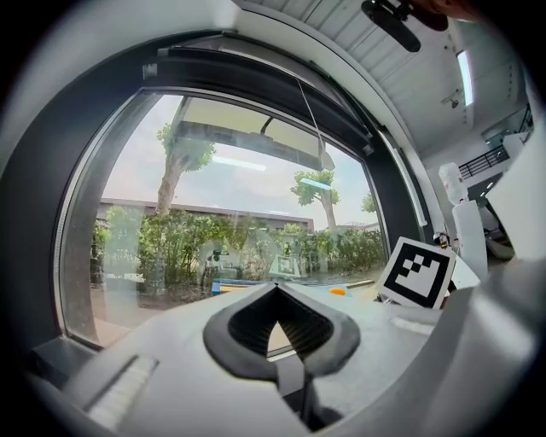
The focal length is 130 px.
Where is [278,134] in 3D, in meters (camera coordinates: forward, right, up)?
(0.340, 0.008, 0.250)

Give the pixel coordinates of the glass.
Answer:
(231, 214)

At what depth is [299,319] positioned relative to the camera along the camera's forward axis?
72mm

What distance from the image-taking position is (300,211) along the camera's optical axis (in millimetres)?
331

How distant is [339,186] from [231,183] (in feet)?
1.129

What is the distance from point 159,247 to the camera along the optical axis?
0.200 meters

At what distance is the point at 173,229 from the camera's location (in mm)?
213

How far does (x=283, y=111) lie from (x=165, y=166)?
1.148 feet

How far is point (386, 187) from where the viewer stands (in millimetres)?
421

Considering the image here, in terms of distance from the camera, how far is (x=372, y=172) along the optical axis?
47.4cm

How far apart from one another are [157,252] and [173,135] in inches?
10.40

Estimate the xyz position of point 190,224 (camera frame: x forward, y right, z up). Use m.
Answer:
(0.228, -0.169, -0.010)

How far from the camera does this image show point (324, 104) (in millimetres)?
328

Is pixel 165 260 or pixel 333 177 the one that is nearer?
pixel 165 260

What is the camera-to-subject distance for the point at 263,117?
321mm

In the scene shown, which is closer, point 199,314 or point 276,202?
point 199,314

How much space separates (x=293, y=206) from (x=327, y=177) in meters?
0.176

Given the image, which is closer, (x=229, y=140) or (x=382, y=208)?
(x=229, y=140)
